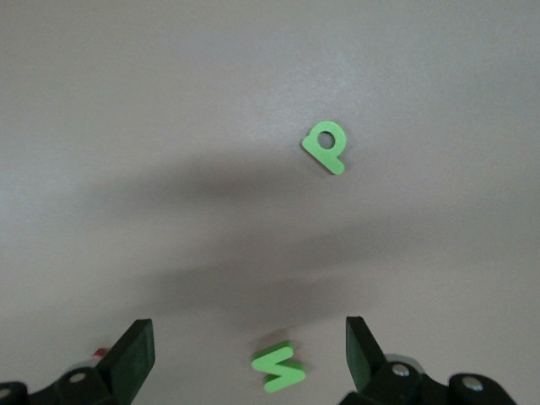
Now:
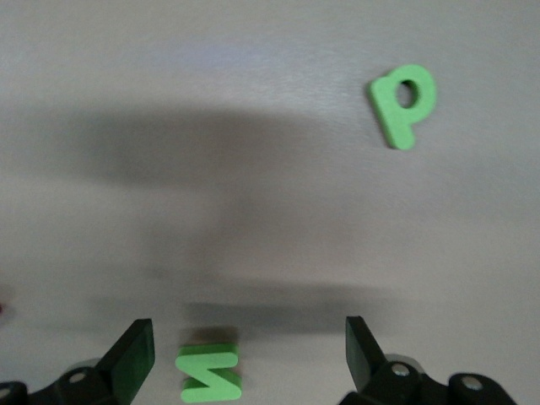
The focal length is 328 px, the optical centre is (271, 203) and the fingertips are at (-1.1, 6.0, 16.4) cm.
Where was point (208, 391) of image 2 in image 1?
[282, 379]
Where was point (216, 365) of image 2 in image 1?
[279, 359]
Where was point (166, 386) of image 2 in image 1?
[253, 385]
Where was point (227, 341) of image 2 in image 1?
[282, 340]
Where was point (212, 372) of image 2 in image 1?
[279, 365]
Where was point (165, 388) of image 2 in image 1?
[253, 387]
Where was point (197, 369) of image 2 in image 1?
[268, 366]
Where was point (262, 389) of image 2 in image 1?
[320, 368]
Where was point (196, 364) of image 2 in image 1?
[266, 363]
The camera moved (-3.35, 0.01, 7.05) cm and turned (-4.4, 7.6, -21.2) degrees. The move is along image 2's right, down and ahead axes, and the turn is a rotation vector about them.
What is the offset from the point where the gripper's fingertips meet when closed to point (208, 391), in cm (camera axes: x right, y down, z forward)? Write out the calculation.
Same point in image 1: (282, 379)
Lens distortion: small
Corrected for the turn = (282, 379) rotated by (4.4, -7.6, 21.2) degrees = (181, 335)
Disparity in y = 335 − 391 = -56 px
Pixels from centre = 335 − 203 = 132 px
Depth = (focal length × move down − pixels from centre × move ahead) ÷ disparity = (328 × 0.01 − 132 × 7.05) ÷ (-56) = (3.28 − 930.6) ÷ (-56) = -927.32 ÷ (-56) = 16.6 cm
Right of the camera = (x − centre x) × depth ÷ focal length = (208 − 271) × 16.6 ÷ 328 = -3.2 cm
Down from the camera = (y − centre y) × depth ÷ focal length = (391 − 203) × 16.6 ÷ 328 = 9.5 cm
From the fingertips = (right, down, depth) − fingertips = (-3.2, 9.5, 16.6) − (-1.1, 6.0, 16.4) = (-2.1, 3.5, 0.2) cm
Between the fingers? no
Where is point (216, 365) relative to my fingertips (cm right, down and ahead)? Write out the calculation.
Same point in image 1: (279, 359)
Lens distortion: small
Corrected for the turn = (279, 359) rotated by (4.4, -7.6, 21.2) degrees = (185, 317)
Disparity in y = 317 − 365 = -48 px
Pixels from centre = 317 − 203 = 114 px
Depth = (focal length × move down − pixels from centre × move ahead) ÷ disparity = (328 × 0.01 − 114 × 7.05) ÷ (-48) = (3.28 − 803.7) ÷ (-48) = -800.42 ÷ (-48) = 16.7 cm
Right of the camera = (x − centre x) × depth ÷ focal length = (216 − 271) × 16.7 ÷ 328 = -2.8 cm
Down from the camera = (y − centre y) × depth ÷ focal length = (365 − 203) × 16.7 ÷ 328 = 8.2 cm
From the fingertips = (right, down, depth) − fingertips = (-2.8, 8.2, 16.7) − (-1.1, 6.0, 16.4) = (-1.7, 2.2, 0.3) cm
Between the fingers? no
